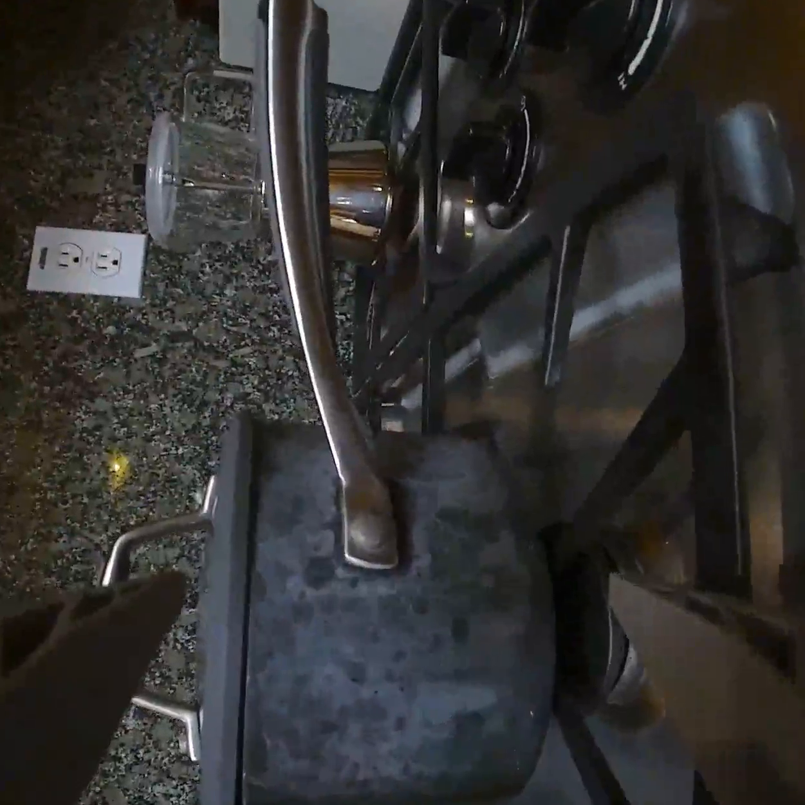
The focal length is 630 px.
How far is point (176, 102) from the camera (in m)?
0.669
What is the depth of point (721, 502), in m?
0.134
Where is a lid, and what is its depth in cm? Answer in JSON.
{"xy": [163, 134], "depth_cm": 42.8}
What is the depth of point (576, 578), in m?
0.205
